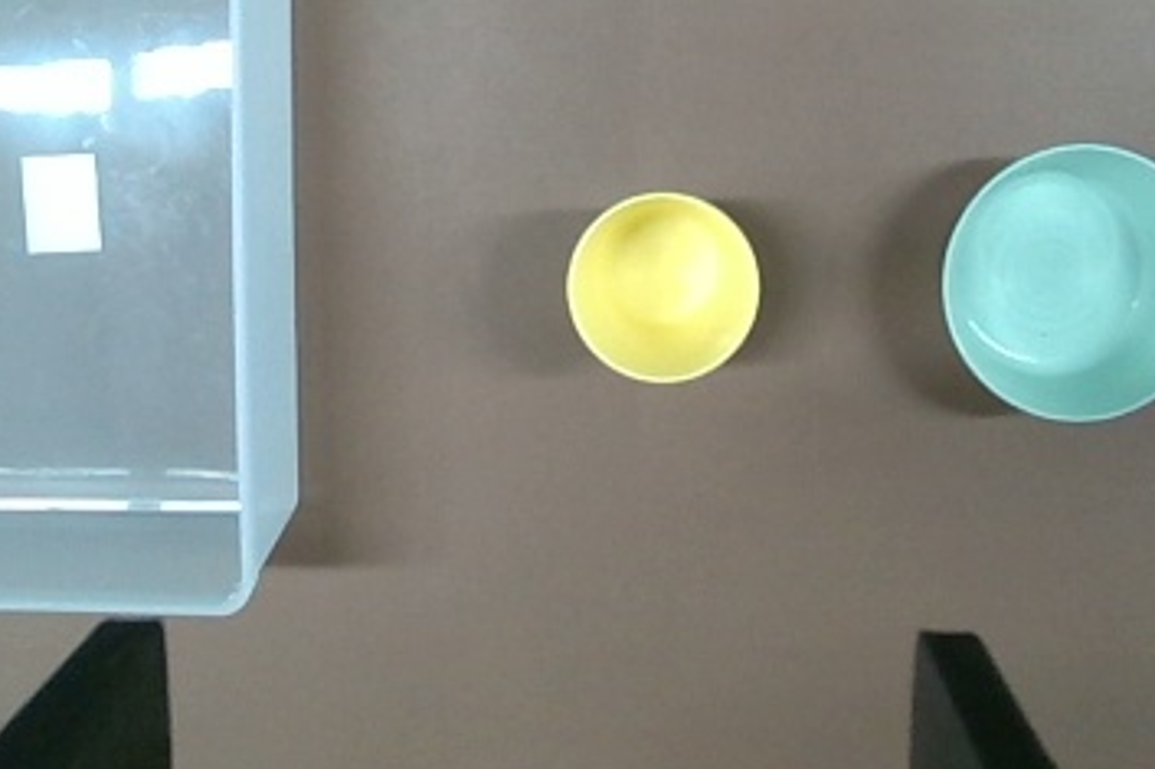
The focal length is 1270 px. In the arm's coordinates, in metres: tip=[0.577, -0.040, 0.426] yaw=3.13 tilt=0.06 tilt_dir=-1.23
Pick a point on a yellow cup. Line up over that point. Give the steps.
Yellow cup: at (662, 289)
Spot straight below the gripper: (618, 345)
Gap right in the image ≈ 0.019 m
Gap up in the image ≈ 0.019 m
Image right, in the arm's axes = (cos(yaw), sin(yaw)) = (cos(3.13), sin(3.13)) = (-1.000, 0.012)
Image up, in the arm's axes = (-sin(yaw), cos(yaw)) = (-0.012, -1.000)
Move = gap right × image right + gap up × image up = 0.019 × (-1.000, 0.012) + 0.019 × (-0.012, -1.000) = (-0.019, -0.019) m
New position = tip + move = (0.577, -0.040) + (-0.019, -0.019) = (0.558, -0.059) m
Distance to move = √((-0.019)² + (-0.019)²) = 0.027 m
Lined up before moving (within 0.02 m)? 0.027 ≥ 0.02, so no
